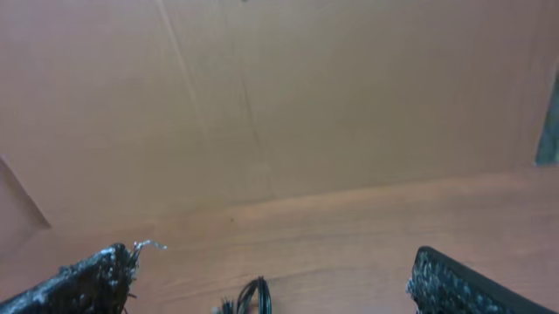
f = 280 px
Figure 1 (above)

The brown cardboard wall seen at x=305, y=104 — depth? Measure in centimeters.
Roughly 69 cm.
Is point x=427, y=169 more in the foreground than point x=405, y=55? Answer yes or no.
No.
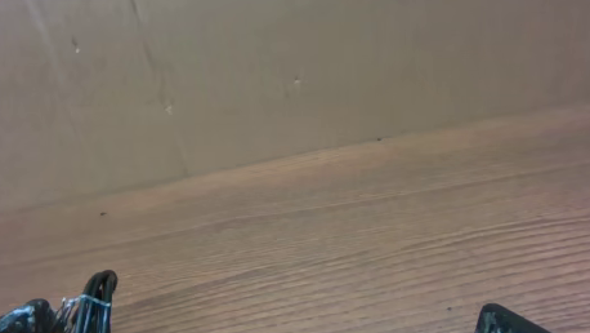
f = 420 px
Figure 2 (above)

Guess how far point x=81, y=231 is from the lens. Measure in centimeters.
Roughly 55 cm.
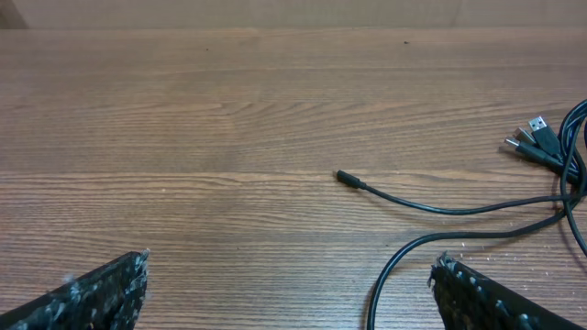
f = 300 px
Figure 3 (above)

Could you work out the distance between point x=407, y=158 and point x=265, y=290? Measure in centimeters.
Roughly 20 cm.
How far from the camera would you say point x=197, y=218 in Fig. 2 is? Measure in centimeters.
Roughly 53 cm.
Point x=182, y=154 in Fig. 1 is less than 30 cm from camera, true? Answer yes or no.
No.
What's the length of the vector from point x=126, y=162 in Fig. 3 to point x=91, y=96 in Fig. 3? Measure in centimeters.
Roughly 16 cm.
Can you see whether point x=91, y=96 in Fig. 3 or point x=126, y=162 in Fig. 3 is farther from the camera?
Point x=91, y=96 in Fig. 3.
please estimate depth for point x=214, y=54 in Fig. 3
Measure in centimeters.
Roughly 49 cm.
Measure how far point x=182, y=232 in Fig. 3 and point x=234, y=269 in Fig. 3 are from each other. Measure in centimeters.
Roughly 6 cm.
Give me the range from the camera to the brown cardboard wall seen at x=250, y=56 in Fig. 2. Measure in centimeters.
Roughly 58 cm.
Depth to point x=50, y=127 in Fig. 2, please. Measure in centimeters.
Roughly 61 cm.
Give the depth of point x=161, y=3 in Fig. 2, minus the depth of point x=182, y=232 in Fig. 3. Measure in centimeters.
29 cm.
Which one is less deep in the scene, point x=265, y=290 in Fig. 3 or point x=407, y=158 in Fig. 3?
Point x=265, y=290 in Fig. 3.
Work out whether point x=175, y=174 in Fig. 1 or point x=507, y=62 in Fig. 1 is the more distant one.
Point x=175, y=174 in Fig. 1.
